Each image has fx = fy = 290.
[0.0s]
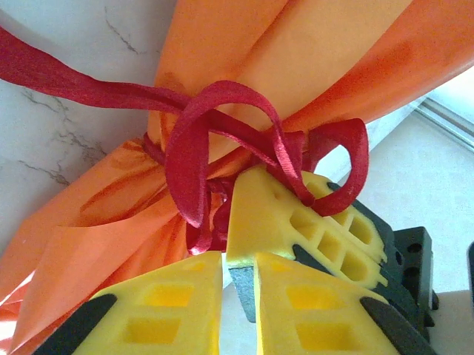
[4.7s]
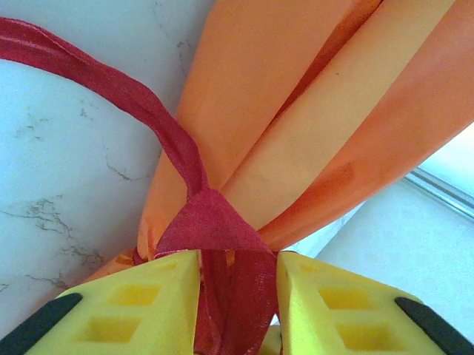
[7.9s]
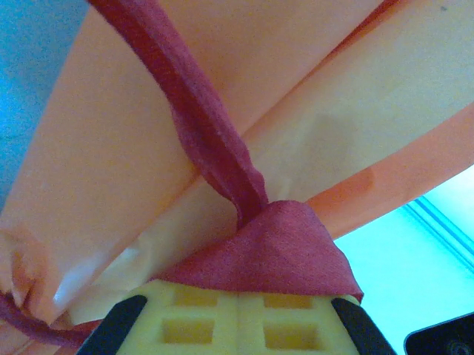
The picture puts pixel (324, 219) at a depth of 4 inches.
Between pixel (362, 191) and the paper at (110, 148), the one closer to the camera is the paper at (110, 148).
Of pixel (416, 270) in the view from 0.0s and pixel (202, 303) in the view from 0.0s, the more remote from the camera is pixel (416, 270) in the view from 0.0s.
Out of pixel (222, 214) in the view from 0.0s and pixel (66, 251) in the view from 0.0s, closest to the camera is pixel (66, 251) in the view from 0.0s.
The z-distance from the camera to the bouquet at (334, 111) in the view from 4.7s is 5 inches.
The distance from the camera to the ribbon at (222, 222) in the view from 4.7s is 4 inches.
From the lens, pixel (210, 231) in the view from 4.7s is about 4 inches away.
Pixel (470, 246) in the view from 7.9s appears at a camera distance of 22 inches.
